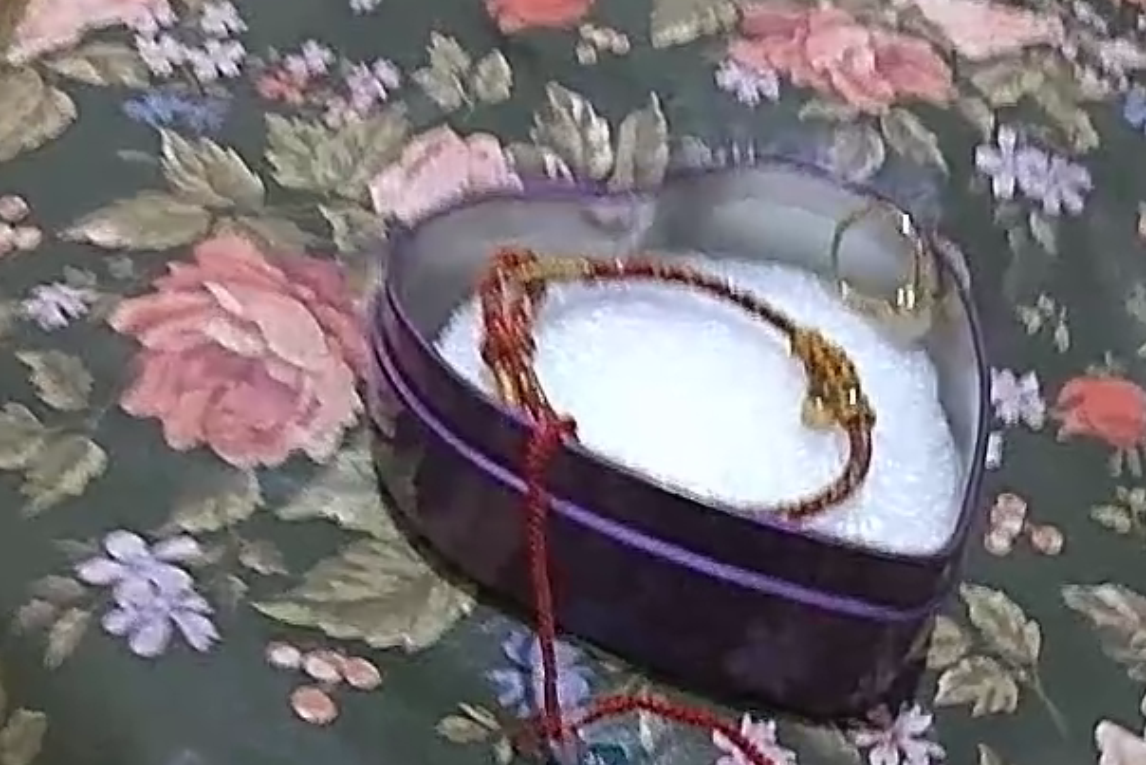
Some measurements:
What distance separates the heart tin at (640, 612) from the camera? 6.4 inches
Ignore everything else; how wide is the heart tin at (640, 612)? 3.7 inches
